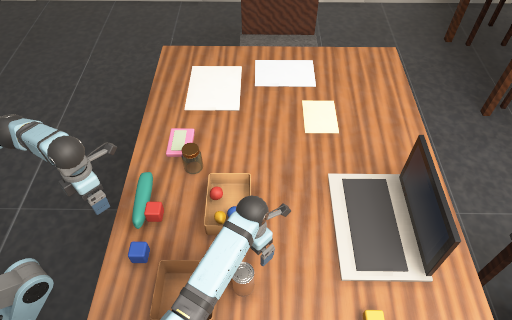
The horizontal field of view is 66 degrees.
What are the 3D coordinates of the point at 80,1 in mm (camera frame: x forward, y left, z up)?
(3530, 1586, 1433)

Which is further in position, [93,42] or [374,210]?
[93,42]

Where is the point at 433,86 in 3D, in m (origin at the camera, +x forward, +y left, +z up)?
(2.789, -1.267, 0.525)

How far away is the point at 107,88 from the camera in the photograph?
9.107ft

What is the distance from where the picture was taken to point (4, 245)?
6.574 ft

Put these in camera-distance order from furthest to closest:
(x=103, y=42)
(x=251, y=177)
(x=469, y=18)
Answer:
(x=469, y=18)
(x=103, y=42)
(x=251, y=177)

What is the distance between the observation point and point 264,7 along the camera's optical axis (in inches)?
88.13

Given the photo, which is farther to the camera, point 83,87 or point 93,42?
point 93,42

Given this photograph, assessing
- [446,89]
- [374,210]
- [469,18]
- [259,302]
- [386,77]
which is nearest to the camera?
[259,302]

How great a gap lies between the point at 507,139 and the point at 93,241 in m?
2.529

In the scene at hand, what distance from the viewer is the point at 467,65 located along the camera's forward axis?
2.941 meters

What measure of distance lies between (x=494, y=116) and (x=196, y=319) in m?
2.565

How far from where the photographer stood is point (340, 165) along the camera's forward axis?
1.390 meters

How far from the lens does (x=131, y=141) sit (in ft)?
8.058

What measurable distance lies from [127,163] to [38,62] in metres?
1.319

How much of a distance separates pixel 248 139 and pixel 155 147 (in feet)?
1.134

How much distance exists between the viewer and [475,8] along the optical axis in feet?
11.328

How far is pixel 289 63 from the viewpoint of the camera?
69.13 inches

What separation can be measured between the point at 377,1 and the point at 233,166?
282.0cm

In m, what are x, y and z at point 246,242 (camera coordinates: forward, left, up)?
(0.857, 0.021, -0.181)

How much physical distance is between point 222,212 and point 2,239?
1.467m

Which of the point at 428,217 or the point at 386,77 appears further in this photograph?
the point at 386,77

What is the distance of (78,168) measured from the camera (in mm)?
919
